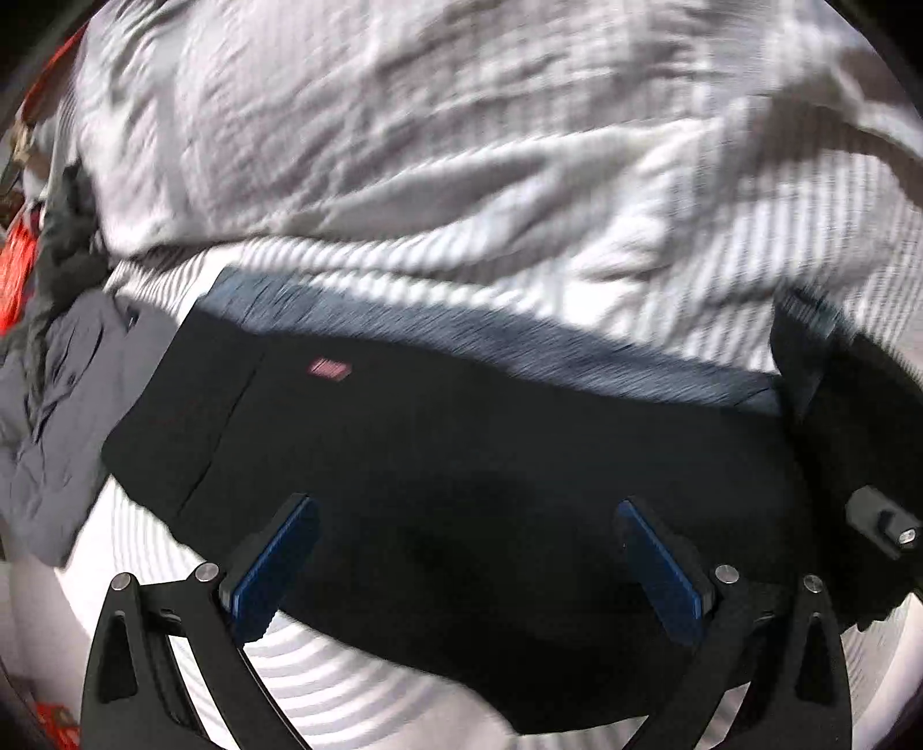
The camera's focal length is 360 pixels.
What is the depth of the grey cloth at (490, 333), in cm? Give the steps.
Physical size ~ 3.0 cm
Opposite edges: (486, 362), (495, 310)
Size in the image = sqrt((495 - 486)**2 + (362 - 310)**2) = 53 px
Depth = focal length * physical size / size in the image = 360 * 3.0 / 53 = 20.4 cm
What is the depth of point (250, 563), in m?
0.068
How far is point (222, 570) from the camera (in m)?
0.064
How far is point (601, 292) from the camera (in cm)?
20.2
